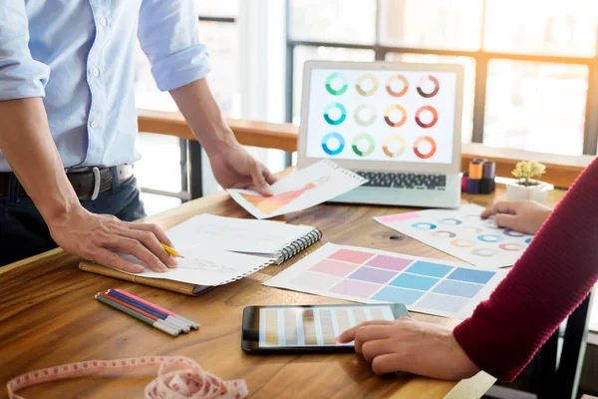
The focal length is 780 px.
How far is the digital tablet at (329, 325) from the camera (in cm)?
109.9
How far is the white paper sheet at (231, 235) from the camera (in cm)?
147.9
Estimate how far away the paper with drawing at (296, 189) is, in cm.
172.9
